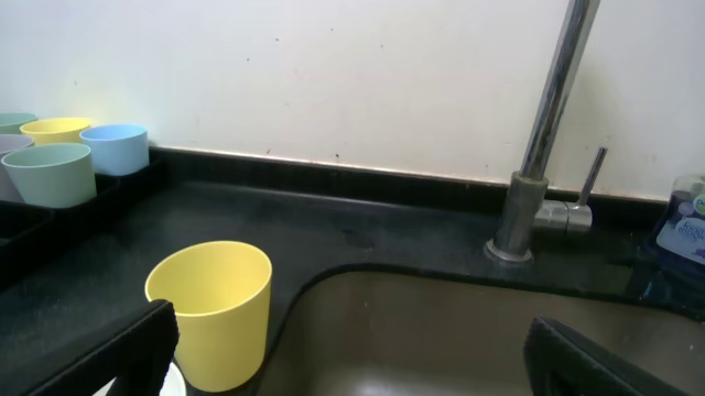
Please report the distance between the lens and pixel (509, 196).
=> 377 millimeters
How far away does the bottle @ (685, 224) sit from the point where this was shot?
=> 381 millimeters
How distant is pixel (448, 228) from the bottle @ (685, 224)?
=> 246 millimeters
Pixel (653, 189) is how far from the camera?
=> 465 millimeters
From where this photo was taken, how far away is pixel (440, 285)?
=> 362 millimeters
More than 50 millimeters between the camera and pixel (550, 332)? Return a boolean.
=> true
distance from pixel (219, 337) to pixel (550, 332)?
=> 185 millimeters
